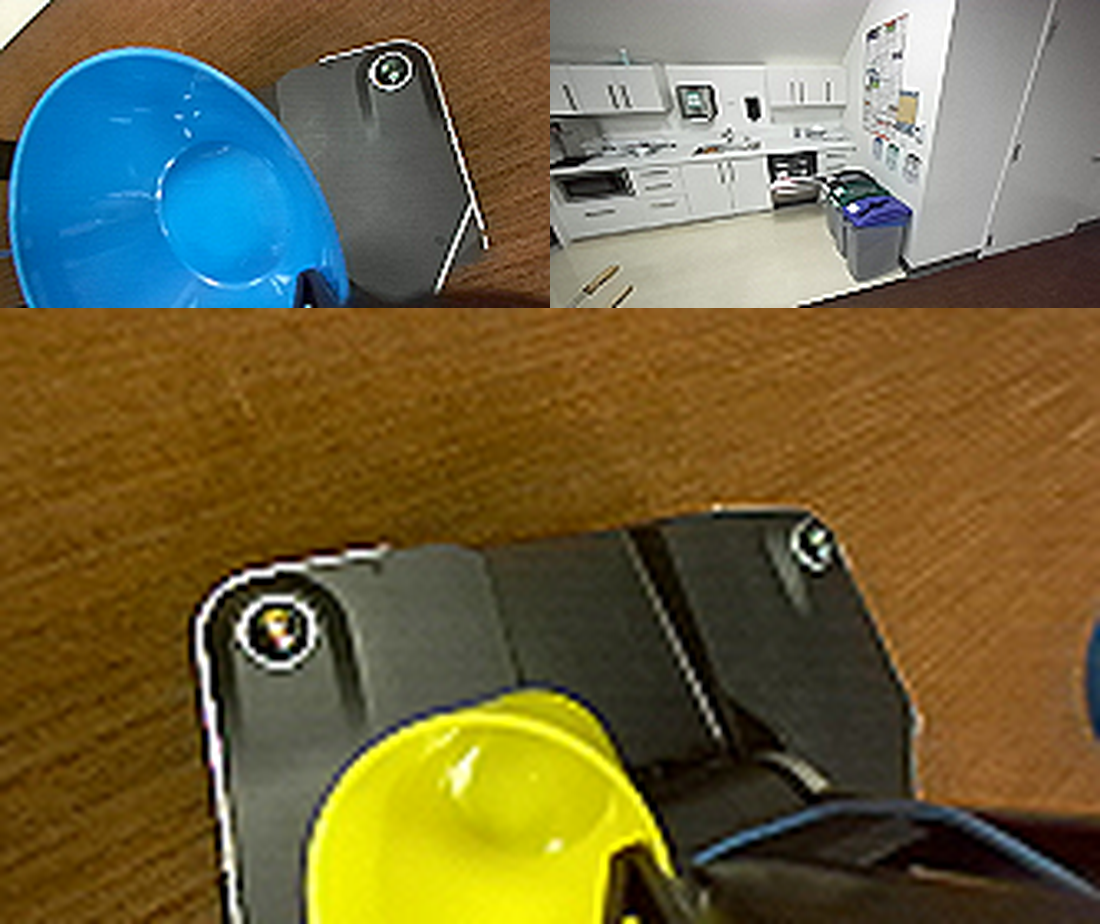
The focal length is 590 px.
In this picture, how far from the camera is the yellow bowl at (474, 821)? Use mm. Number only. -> 174
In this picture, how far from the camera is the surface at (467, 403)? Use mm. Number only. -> 885
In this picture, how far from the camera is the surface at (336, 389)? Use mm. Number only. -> 805
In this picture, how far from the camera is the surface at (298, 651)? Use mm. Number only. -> 440
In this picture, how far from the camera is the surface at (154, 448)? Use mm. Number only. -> 703
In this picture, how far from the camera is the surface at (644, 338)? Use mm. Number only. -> 942
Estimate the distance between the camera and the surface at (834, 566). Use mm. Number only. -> 666
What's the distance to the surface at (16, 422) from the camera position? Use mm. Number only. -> 610
